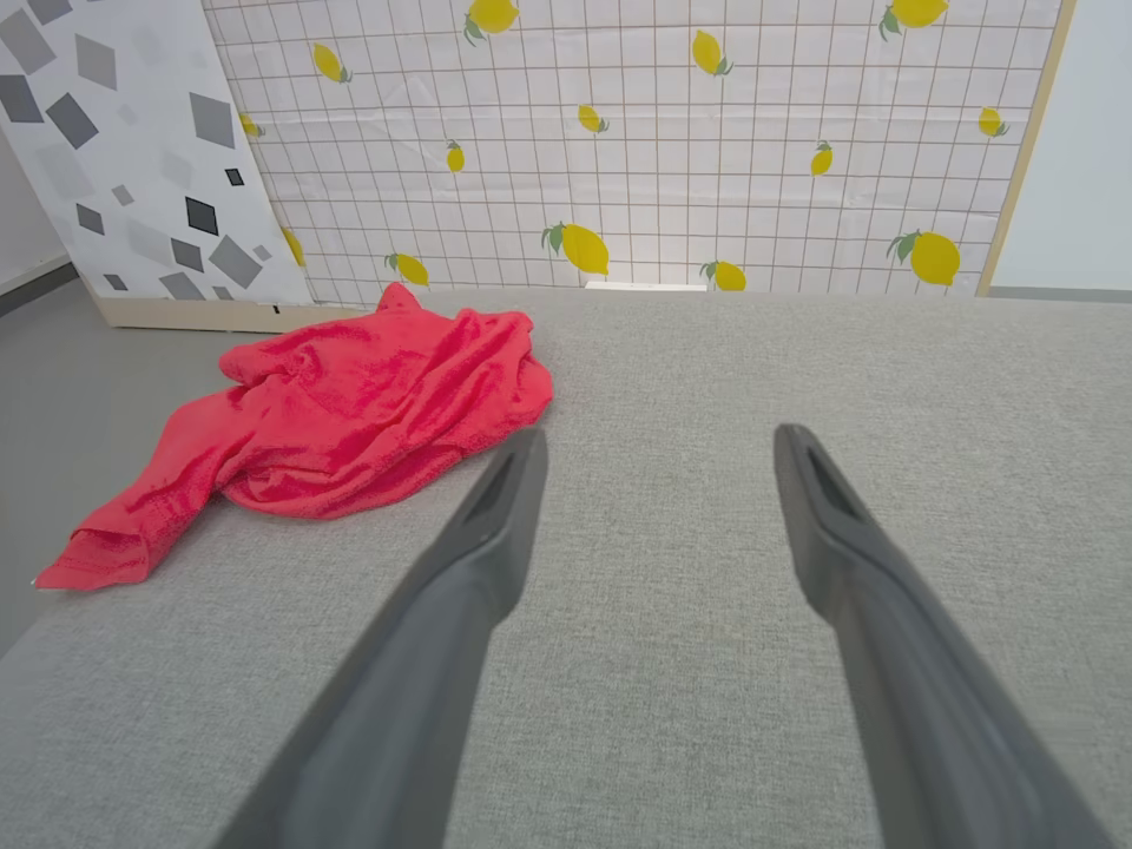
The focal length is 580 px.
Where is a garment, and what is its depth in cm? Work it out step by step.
Location: (333, 406)
Opposite edges: (88, 515), (530, 338)
Size in the image = √((530 − 88)² + (515 − 338)²) = 476 px
Physical size ≈ 25.0 cm
Depth = focal length × physical size / size in the image = 580 × 25.0 / 476 = 30.5 cm
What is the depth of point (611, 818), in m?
0.189
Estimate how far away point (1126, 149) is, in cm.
92.7
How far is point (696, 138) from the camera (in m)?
0.872
